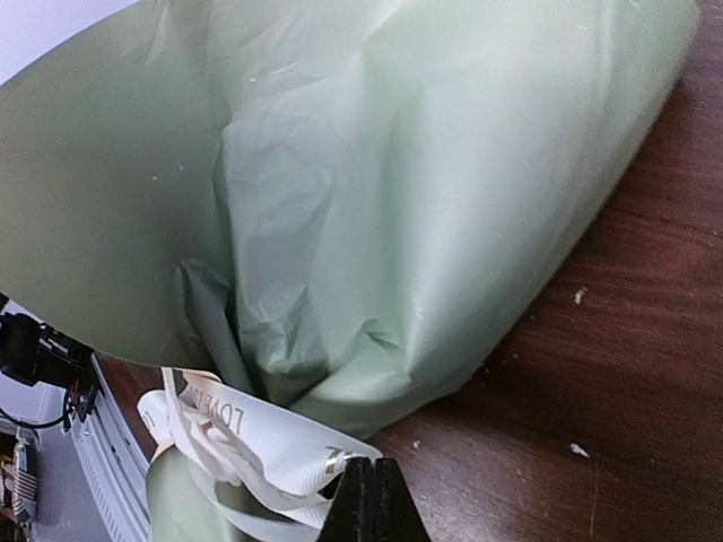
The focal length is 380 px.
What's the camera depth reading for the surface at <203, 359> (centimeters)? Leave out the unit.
17.5
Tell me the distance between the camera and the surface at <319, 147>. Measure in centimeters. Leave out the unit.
13.9
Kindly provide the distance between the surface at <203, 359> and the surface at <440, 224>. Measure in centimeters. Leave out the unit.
13.4
